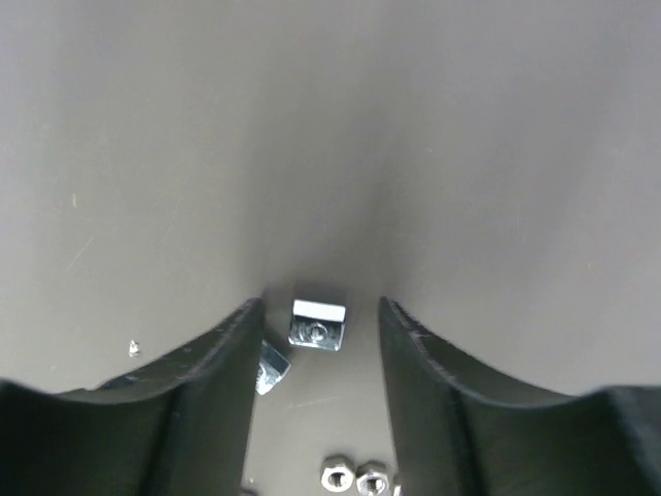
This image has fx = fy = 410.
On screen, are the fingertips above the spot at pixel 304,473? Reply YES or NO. YES
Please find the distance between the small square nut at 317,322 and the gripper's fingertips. roughly 8 mm
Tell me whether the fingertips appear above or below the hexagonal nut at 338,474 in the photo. above
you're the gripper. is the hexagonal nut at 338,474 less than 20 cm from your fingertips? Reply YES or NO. YES
